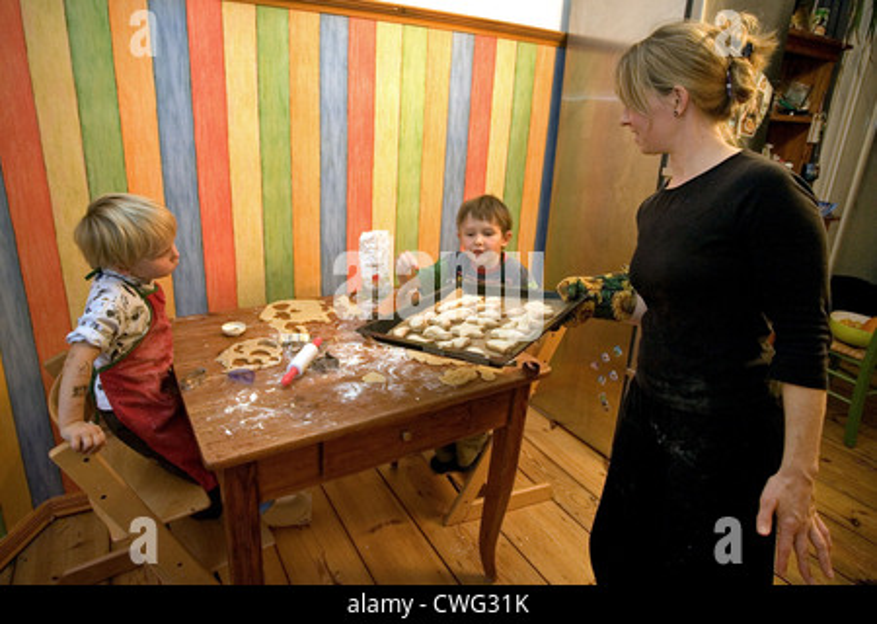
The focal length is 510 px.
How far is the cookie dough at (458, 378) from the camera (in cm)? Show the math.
Edges: (439, 379), (478, 374)
Actual size ≈ 10.6 cm
Apparent size = √((478 - 439)² + (379 - 374)²) = 39 px
Distance from the camera = focal length · actual size / apparent size = 510 · 10.6 / 39 = 138.6 cm
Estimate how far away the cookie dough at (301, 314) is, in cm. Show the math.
Edges: (259, 316), (334, 316)
Actual size ≈ 26.2 cm
Apparent size = 334 - 259 = 75 px
Distance from the camera = focal length · actual size / apparent size = 510 · 26.2 / 75 = 178.2 cm
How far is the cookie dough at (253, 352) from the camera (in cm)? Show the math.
Edges: (217, 357), (283, 355)
Actual size ≈ 18.8 cm
Apparent size = √((283 - 217)² + (357 - 355)²) = 66 px
Distance from the camera = focal length · actual size / apparent size = 510 · 18.8 / 66 = 145.3 cm
